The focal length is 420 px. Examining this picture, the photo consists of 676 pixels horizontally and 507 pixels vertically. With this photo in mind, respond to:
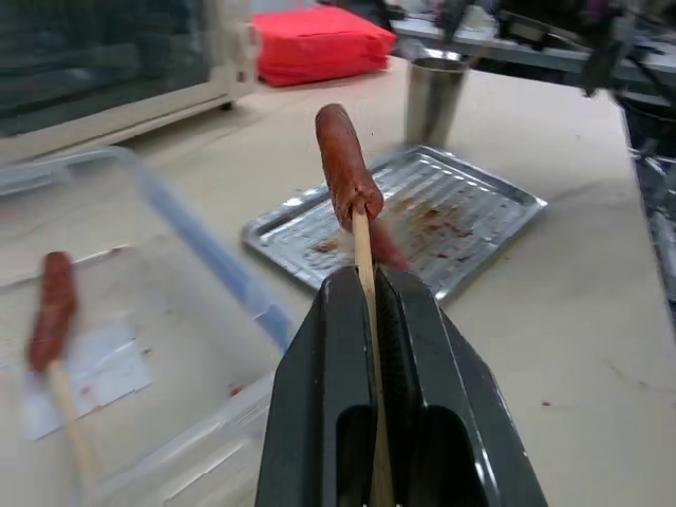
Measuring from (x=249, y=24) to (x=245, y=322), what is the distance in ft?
1.26

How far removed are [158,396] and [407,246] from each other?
0.19 meters

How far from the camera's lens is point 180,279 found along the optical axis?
260mm

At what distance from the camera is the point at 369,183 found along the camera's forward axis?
13.8cm

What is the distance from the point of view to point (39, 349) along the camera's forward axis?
0.21m

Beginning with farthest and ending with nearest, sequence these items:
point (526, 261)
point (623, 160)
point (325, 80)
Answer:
point (325, 80) → point (623, 160) → point (526, 261)

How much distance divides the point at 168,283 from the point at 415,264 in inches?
6.39

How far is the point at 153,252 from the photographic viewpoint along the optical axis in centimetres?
28.1

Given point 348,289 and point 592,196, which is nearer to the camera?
point 348,289

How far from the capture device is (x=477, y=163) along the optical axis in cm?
43.7

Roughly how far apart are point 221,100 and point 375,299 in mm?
467

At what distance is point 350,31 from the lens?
64.9 cm

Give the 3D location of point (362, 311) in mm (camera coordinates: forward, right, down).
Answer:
(75, 5, 10)

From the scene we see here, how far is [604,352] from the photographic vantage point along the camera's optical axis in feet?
0.78

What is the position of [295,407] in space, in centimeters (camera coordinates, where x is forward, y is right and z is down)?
(6.0, -0.6, 2.2)

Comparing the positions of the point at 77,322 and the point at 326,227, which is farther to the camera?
the point at 326,227

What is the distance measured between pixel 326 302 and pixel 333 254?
0.22 meters

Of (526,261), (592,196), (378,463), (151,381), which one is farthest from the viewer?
(592,196)

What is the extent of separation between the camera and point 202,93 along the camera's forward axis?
18.25 inches

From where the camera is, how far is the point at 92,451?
0.564 ft

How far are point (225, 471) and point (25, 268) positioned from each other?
0.19m

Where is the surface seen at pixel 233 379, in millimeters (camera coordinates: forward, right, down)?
(205, -51, 61)

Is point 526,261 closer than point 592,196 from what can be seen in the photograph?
Yes
